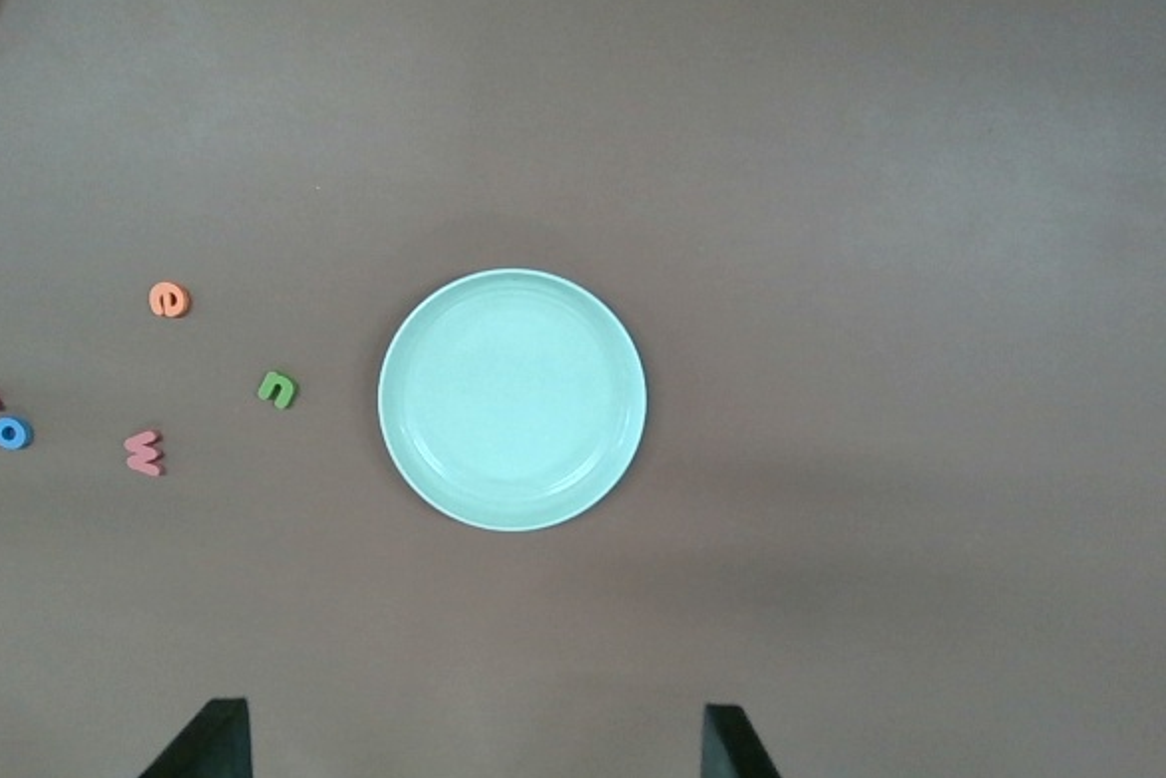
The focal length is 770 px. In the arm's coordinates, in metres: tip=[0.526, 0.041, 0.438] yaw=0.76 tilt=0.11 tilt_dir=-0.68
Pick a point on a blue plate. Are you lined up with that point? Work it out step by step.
Blue plate: at (514, 402)
Spot straight below the gripper: (505, 393)
Offset right in the picture ≈ 0.007 m
Offset up in the picture ≈ -0.008 m
Picture right, in the arm's axes = (cos(yaw), sin(yaw)) = (cos(0.76), sin(0.76)) = (0.725, 0.689)
Picture up, in the arm's axes = (-sin(yaw), cos(yaw)) = (-0.689, 0.725)
Move = offset right · picture right + offset up · picture up = 0.007 · (0.725, 0.689) + (-0.008) · (-0.689, 0.725) = (0.011, -0.001) m
New position = tip + move = (0.526, 0.041) + (0.011, -0.001) = (0.537, 0.040) m
Length of the move = √(0.011² + (-0.001)²) = 0.011 m
Lined up (within 0.02 m)? 0.011 < 0.02, so yes
